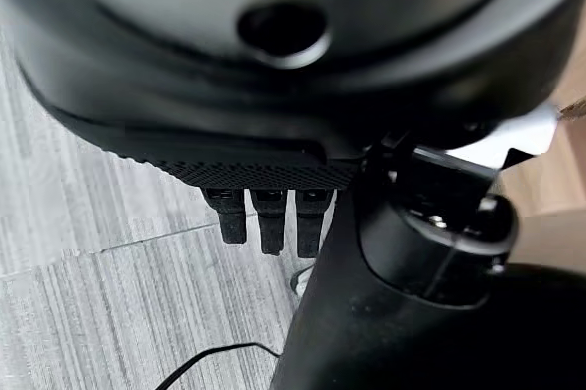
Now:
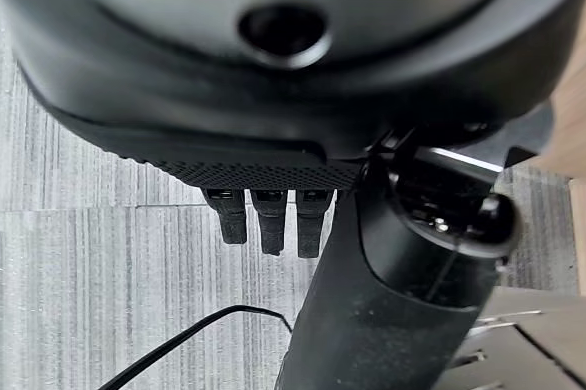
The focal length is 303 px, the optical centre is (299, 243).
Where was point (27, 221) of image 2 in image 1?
out of view
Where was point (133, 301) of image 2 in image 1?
[120, 342]
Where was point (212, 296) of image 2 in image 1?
[197, 319]
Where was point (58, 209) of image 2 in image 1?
[21, 271]
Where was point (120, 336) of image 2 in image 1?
[116, 378]
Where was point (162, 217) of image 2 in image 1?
[130, 255]
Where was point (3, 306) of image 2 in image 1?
out of view
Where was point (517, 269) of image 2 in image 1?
hidden
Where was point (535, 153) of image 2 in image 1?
on the gripper
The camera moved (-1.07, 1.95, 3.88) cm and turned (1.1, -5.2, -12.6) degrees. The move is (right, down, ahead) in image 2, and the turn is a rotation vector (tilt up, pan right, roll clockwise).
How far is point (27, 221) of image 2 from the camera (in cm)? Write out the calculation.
Match in image 1: out of view, so can't triangulate
Estimated depth ≈ 59.6 cm
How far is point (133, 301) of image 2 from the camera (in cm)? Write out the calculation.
Match in image 1: (120, 342)
Lens distortion: small
Without the rotation = (120, 342) rotated by (-1.1, 5.2, 12.6) degrees = (138, 307)
Disparity in y = 307 - 301 = 6 px, too small to triangulate
Estimated depth ≈ 57.6 cm
